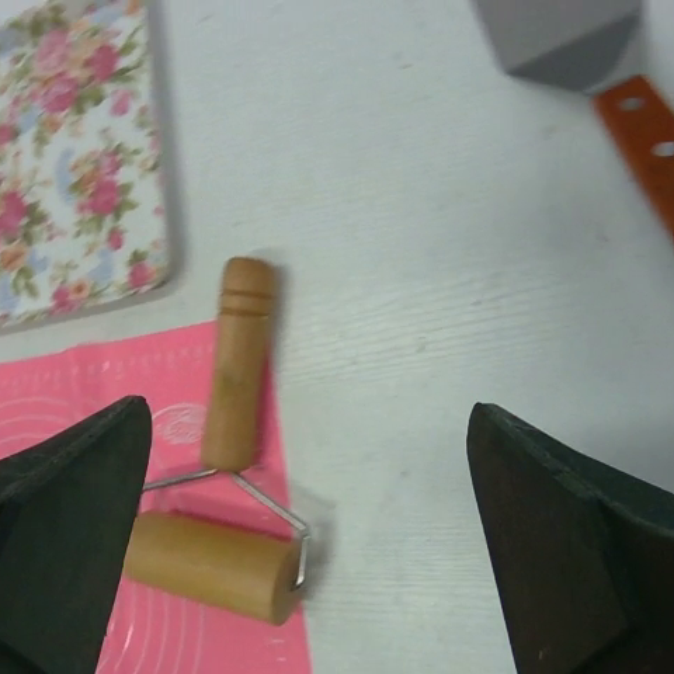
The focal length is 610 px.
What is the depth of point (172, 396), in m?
0.372
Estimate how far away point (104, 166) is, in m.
0.398
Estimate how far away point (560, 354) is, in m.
0.292
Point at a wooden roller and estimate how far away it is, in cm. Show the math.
Position in the image: (211, 562)
Opposite edges: (205, 602), (226, 527)
Apparent size = √((226 - 205)² + (602 - 527)²) = 78 px
Real size ≈ 3.8 cm
Depth = focal length · real size / apparent size = 610 · 3.8 / 78 = 29.7 cm
